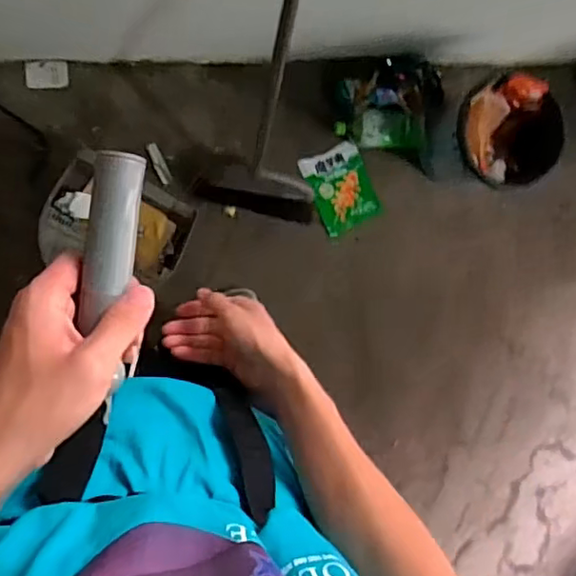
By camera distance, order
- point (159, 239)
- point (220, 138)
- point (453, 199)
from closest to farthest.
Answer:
point (159, 239), point (220, 138), point (453, 199)

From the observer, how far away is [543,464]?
1562mm

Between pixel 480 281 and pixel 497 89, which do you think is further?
pixel 480 281

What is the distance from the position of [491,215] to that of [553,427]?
1.955 feet

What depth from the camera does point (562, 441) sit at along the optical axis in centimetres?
157.5

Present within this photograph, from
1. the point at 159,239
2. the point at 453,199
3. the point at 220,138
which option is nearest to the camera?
the point at 159,239

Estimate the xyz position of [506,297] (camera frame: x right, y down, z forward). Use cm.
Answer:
(55.2, 2.4, 149.2)

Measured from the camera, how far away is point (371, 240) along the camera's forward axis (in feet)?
4.64

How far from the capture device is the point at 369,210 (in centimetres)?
138.9

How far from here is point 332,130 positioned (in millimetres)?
1336

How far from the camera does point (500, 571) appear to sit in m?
1.57

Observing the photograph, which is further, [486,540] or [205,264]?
[486,540]

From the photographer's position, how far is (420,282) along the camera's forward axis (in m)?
1.48

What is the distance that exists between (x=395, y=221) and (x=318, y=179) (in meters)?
0.21

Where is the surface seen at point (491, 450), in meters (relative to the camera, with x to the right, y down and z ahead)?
(0.528, 0.422, 1.536)

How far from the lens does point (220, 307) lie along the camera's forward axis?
559mm

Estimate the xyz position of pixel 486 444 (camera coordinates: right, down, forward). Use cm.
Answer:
(51.2, 40.4, 153.3)

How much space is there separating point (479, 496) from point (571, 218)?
0.75 meters

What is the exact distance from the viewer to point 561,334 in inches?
60.42

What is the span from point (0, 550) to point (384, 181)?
3.995 feet

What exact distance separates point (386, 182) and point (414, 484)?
76.0 centimetres

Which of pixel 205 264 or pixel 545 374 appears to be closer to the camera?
pixel 205 264

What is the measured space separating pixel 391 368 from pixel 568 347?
1.545ft
